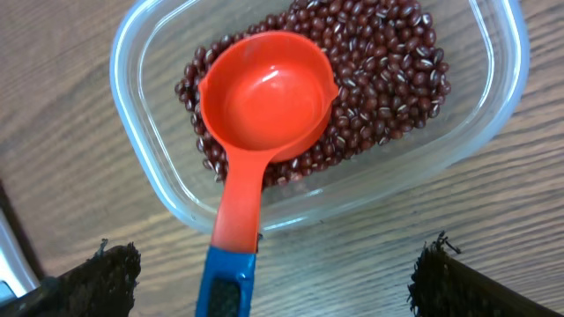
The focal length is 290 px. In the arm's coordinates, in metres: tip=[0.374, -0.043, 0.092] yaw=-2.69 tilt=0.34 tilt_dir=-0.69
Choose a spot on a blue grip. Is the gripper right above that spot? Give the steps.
Blue grip: pixel (230, 267)
Spot straight below the gripper: (302, 191)
Gap right in the image ≈ -0.022 m
Gap up in the image ≈ -0.011 m
Image right, in the arm's axes = (cos(yaw), sin(yaw)) = (cos(-2.69), sin(-2.69)) = (-0.900, -0.436)
Image up, in the arm's axes = (-sin(yaw), cos(yaw)) = (0.436, -0.900)
Move = gap right * image right + gap up * image up = -0.022 * (-0.900, -0.436) + (-0.011) * (0.436, -0.900) = (0.015, 0.019) m
Goal = tip + move = (0.374, -0.043) + (0.015, 0.019) = (0.389, -0.024) m
Length of the move = sqrt(0.015^2 + 0.019^2) = 0.024 m
Lined up (within 0.02 m)? 0.024 >= 0.02, so no
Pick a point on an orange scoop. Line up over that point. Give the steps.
Orange scoop: pixel (269, 91)
Spot straight below the gripper: (302, 191)
Gap right in the image ≈ -0.017 m
Gap up in the image ≈ 0.064 m
Image right, in the arm's axes = (cos(yaw), sin(yaw)) = (cos(-2.69), sin(-2.69)) = (-0.900, -0.436)
Image up, in the arm's axes = (-sin(yaw), cos(yaw)) = (0.436, -0.900)
Move = gap right * image right + gap up * image up = -0.017 * (-0.900, -0.436) + 0.064 * (0.436, -0.900) = (0.043, -0.050) m
Goal = tip + move = (0.374, -0.043) + (0.043, -0.050) = (0.417, -0.093) m
Length of the move = sqrt(0.043^2 + (-0.050)^2) = 0.066 m
Lined up already (within 0.02 m)? 0.066 >= 0.02, so no
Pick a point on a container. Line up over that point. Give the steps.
Container: pixel (167, 25)
Spot straight below the gripper: (302, 191)
Gap right in the image ≈ -0.093 m
Gap up in the image ≈ 0.112 m
Image right, in the arm's axes = (cos(yaw), sin(yaw)) = (cos(-2.69), sin(-2.69)) = (-0.900, -0.436)
Image up, in the arm's axes = (-sin(yaw), cos(yaw)) = (0.436, -0.900)
Move = gap right * image right + gap up * image up = -0.093 * (-0.900, -0.436) + 0.112 * (0.436, -0.900) = (0.133, -0.060) m
Goal = tip + move = (0.374, -0.043) + (0.133, -0.060) = (0.507, -0.103) m
Length of the move = sqrt(0.133^2 + (-0.060)^2) = 0.146 m
Lined up already (within 0.02 m)? 0.146 >= 0.02, so no
